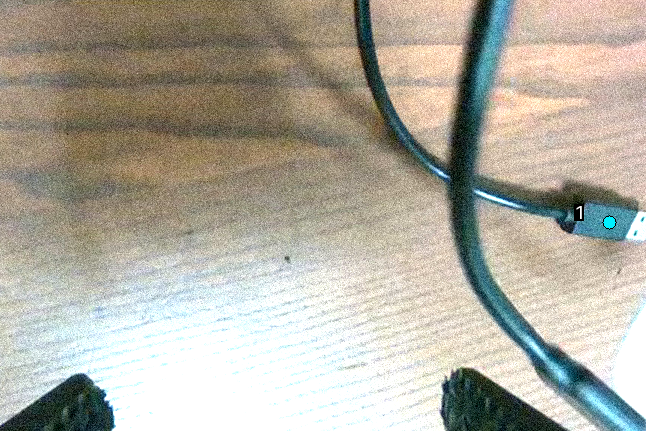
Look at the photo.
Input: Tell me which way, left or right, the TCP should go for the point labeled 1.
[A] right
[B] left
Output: [A]
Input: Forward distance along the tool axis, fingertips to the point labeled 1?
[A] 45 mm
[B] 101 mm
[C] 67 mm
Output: [B]
